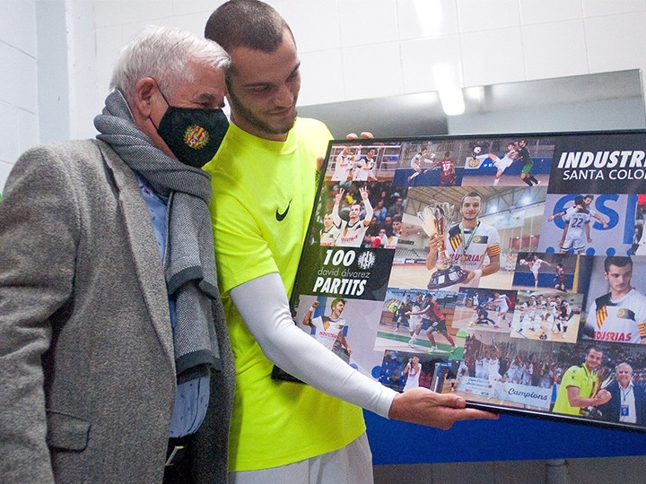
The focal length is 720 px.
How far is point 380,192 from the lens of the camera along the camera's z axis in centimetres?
161

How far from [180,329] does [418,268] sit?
1.71 feet

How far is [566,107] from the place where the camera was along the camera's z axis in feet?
10.4

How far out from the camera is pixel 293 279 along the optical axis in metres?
1.59

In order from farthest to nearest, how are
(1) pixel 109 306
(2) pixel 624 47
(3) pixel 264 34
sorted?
(2) pixel 624 47, (3) pixel 264 34, (1) pixel 109 306

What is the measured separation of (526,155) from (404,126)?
180 cm

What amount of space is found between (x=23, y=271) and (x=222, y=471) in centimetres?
56

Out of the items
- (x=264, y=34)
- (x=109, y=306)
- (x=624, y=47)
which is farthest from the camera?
(x=624, y=47)

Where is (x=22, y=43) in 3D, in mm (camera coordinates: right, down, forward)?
(-1362, -902, 3266)

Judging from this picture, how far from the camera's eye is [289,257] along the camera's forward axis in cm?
159

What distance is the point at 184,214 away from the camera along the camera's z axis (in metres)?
1.35

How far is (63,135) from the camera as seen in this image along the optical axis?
10.9ft

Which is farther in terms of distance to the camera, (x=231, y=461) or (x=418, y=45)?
(x=418, y=45)

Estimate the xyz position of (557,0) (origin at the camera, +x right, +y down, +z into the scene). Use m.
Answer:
(1.03, -1.06, 3.19)

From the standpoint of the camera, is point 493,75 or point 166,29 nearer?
point 166,29

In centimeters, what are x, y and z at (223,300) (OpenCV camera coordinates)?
(-21, 12, 152)

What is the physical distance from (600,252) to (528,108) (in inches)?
76.9

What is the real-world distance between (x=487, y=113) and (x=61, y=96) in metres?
1.96

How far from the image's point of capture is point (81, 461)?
1180mm

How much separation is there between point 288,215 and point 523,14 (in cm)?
211

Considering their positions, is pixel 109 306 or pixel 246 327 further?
pixel 246 327

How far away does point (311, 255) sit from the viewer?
1.58m

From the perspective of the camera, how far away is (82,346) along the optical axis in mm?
1204
